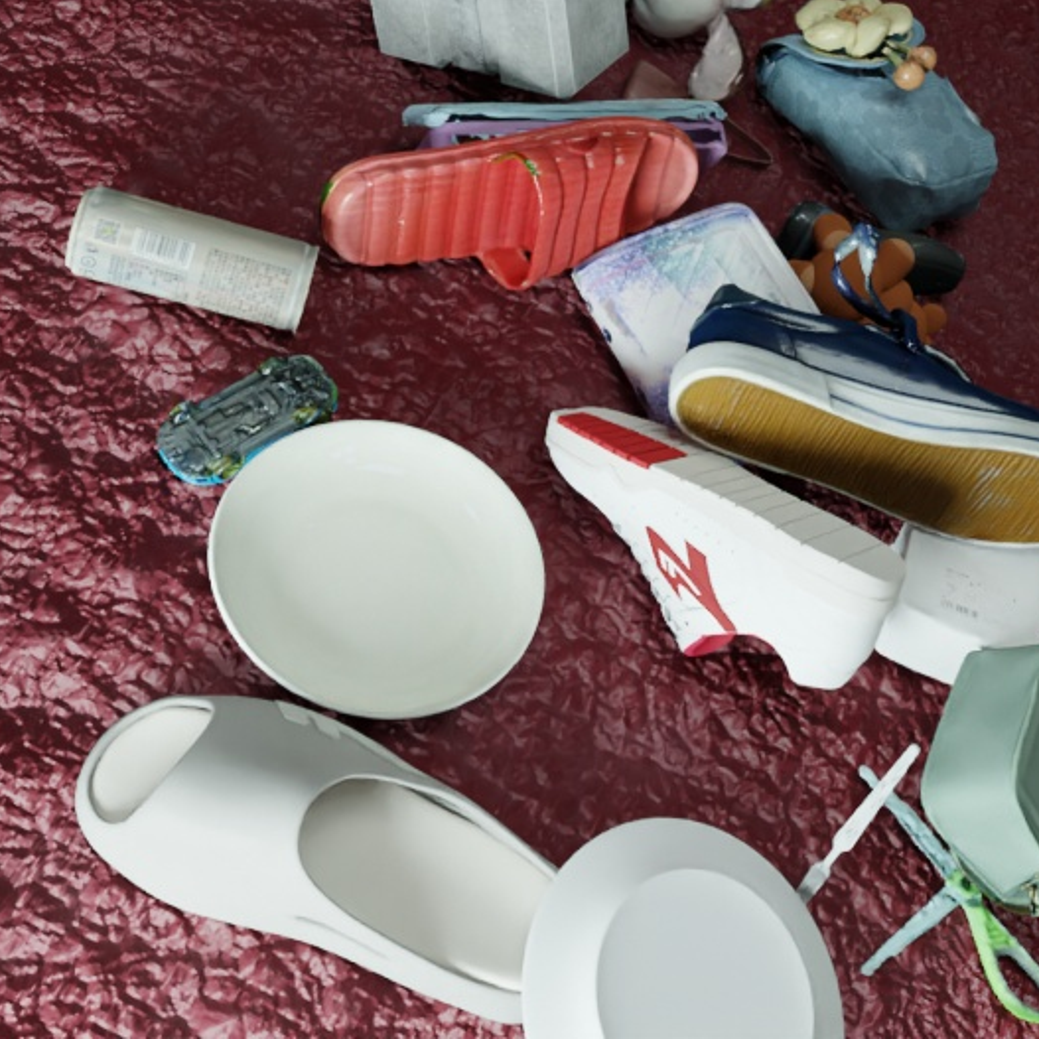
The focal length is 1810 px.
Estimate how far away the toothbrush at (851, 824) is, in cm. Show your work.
Edge pixels: (911, 743), (799, 896)
Real size across the view ≈ 9.6 cm
Apparent size = sqrt((911 - 799)^2 + (896 - 743)^2) = 190 px
Depth = focal length * real size / apparent size = 1810 * 9.6 / 190 = 91.5 cm
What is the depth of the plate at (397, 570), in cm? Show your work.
Edge pixels: (206, 570), (545, 570)
Real size across the view ≈ 18.5 cm
Apparent size = 545 - 206 = 339 px
Depth = focal length * real size / apparent size = 1810 * 18.5 / 339 = 98.8 cm
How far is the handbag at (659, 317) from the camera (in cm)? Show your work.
Edge pixels: (609, 350), (775, 242)
Real size across the view ≈ 12.7 cm
Apparent size = sqrt((775 - 609)^2 + (350 - 242)^2) = 198 px
Depth = focal length * real size / apparent size = 1810 * 12.7 / 198 = 116.1 cm
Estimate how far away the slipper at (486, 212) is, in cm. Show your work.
Edge pixels: (324, 238), (699, 174)
Real size across the view ≈ 24.0 cm
Apparent size = sqrt((699 - 324)^2 + (238 - 174)^2) = 380 px
Depth = focal length * real size / apparent size = 1810 * 24.0 / 380 = 114.3 cm
